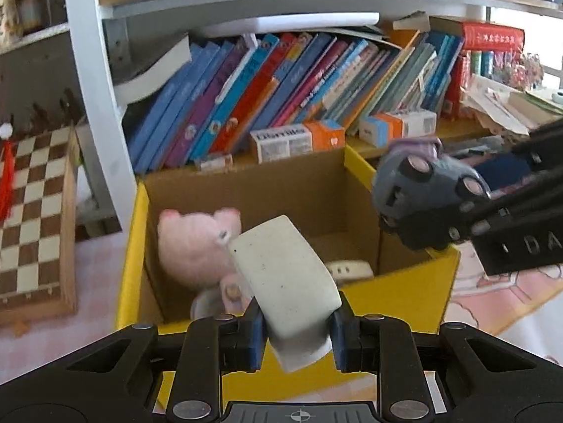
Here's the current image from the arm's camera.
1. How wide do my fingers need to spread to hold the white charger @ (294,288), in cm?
2.7 centimeters
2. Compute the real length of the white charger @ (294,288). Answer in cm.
5.7 centimeters
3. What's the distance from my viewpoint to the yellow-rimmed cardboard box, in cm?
43.6 centimeters
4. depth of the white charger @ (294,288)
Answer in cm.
12.7 centimeters
